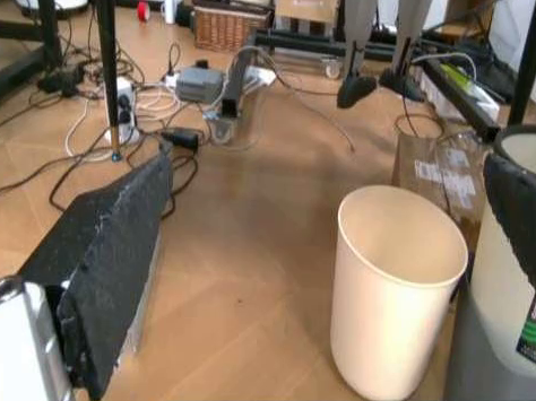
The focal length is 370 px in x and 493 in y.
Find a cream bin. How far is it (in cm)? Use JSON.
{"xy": [394, 285], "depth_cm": 55.5}
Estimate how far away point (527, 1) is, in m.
1.976
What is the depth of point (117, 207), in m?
0.087
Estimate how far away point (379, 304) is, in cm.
57.9
